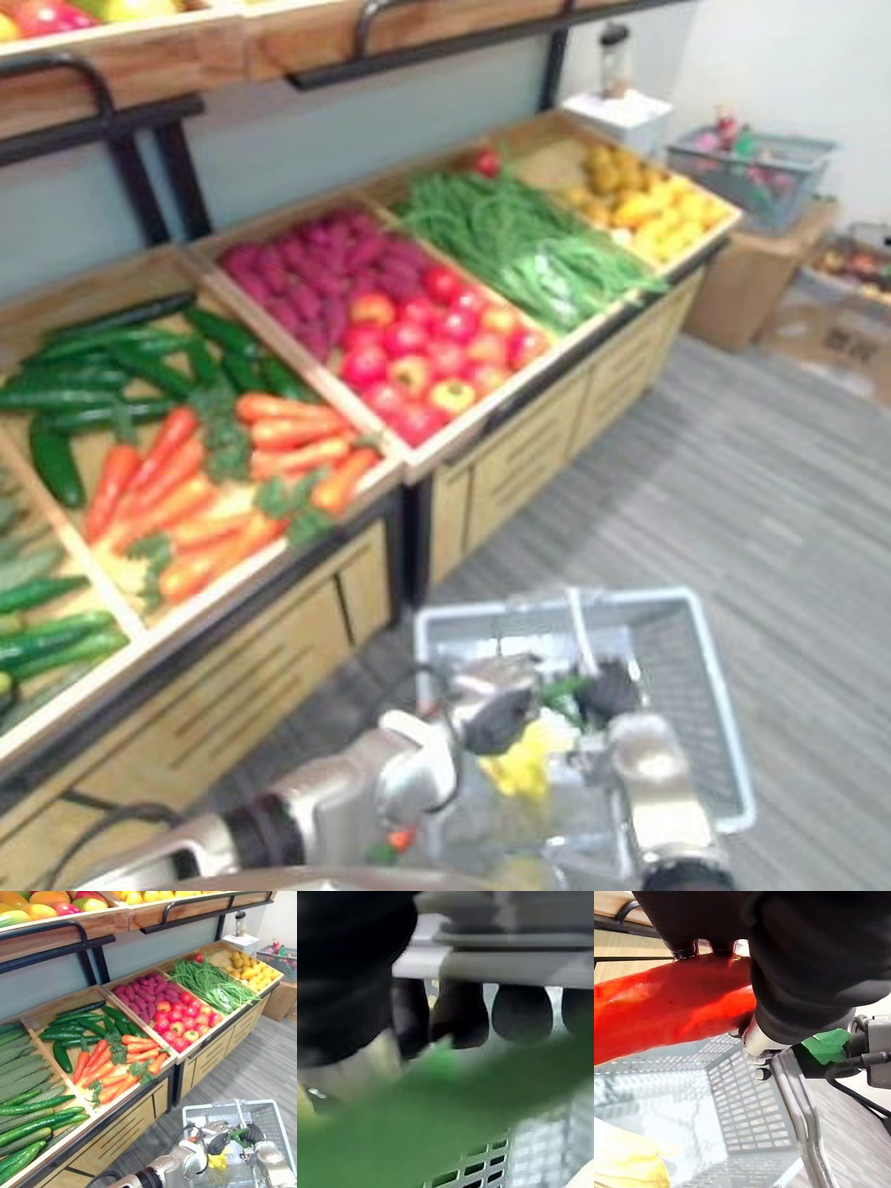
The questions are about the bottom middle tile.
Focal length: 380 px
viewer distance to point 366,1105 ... 8.7 cm.
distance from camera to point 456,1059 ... 11.1 cm.
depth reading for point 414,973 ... 11.1 cm.
